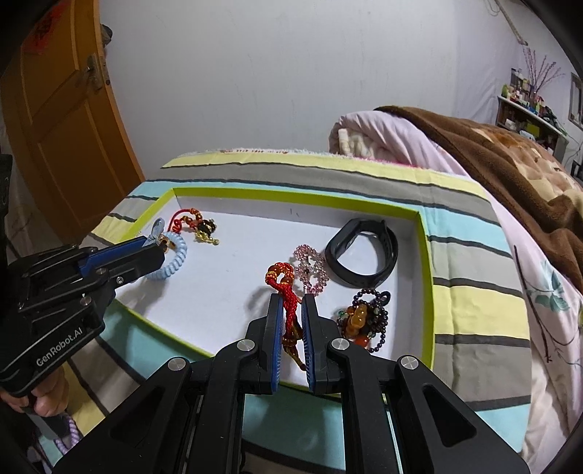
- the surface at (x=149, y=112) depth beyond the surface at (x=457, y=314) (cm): 77
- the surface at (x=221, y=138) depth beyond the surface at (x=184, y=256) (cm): 91
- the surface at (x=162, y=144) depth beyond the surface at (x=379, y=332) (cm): 93
